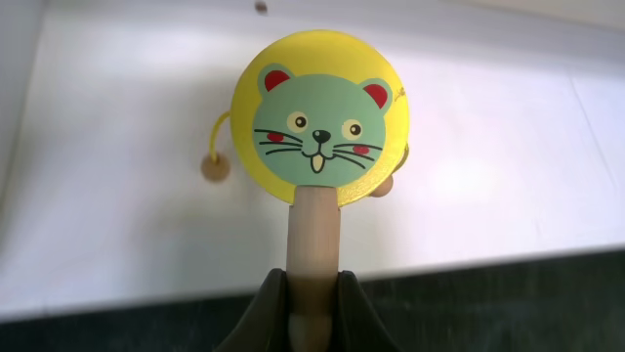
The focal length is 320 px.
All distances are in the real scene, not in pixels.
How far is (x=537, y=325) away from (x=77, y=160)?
356 millimetres

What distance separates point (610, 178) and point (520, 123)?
0.084 metres

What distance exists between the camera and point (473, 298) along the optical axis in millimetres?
269

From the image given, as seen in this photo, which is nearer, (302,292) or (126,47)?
(302,292)

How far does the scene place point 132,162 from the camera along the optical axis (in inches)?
5.53

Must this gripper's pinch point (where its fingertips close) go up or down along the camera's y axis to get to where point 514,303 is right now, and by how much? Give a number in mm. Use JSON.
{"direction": "down", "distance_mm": 79}

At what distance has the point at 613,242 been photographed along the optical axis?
212 mm

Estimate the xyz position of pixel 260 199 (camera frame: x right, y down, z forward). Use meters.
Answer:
(-0.024, 0.010, 0.152)

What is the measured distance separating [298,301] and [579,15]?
0.351m

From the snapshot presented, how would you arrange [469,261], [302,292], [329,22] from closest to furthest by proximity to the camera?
[302,292]
[469,261]
[329,22]

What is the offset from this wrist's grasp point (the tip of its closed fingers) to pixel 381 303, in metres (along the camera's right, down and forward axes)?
(0.054, 0.066, 0.147)

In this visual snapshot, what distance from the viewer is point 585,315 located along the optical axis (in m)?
0.295

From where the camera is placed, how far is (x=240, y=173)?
15.3 cm

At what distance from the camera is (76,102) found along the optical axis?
14.1 centimetres

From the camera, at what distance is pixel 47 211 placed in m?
0.125

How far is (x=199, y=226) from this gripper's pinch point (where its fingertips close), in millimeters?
65

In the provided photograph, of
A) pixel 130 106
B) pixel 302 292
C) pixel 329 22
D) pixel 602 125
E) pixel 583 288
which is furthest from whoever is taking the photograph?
pixel 583 288

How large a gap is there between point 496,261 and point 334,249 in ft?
0.452

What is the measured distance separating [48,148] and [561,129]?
0.312m

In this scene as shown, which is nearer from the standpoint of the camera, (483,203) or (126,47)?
(126,47)

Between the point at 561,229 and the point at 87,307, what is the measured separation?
0.258 m

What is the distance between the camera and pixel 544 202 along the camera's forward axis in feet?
0.671

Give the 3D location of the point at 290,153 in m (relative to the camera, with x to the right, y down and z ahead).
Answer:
(-0.006, -0.007, 0.088)

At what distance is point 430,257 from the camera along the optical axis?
167 mm

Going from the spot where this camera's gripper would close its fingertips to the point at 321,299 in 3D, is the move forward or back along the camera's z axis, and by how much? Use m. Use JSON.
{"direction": "back", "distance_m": 0.019}

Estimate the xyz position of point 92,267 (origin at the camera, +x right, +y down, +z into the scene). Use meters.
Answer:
(-0.085, 0.034, 0.124)

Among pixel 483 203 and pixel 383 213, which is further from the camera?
pixel 483 203
